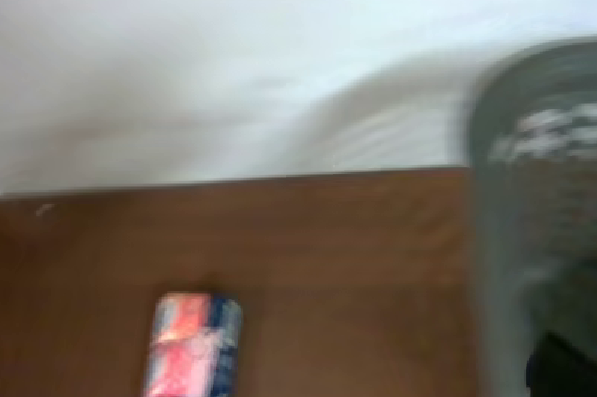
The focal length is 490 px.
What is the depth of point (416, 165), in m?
0.58
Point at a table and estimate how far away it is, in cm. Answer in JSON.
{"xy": [375, 289], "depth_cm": 52.4}
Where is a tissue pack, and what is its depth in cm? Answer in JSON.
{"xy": [188, 375], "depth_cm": 47.4}
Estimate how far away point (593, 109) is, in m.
0.30
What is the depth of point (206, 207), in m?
0.65
